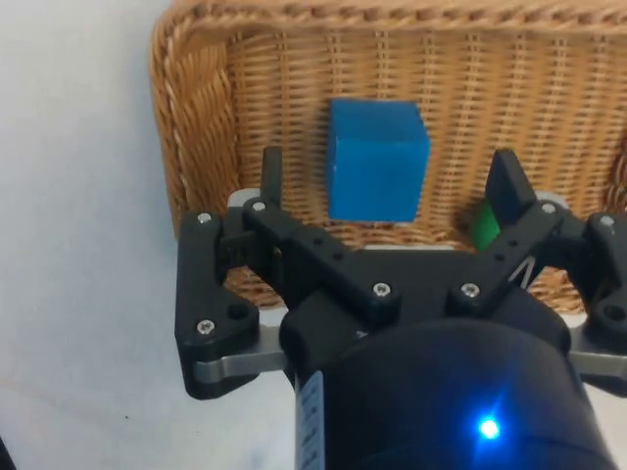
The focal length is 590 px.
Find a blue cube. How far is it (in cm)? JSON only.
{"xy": [377, 151], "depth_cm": 29.9}
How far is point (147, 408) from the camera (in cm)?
53.3
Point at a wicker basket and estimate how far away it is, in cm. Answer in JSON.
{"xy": [525, 77], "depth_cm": 34.2}
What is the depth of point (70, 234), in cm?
41.7
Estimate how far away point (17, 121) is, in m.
0.366
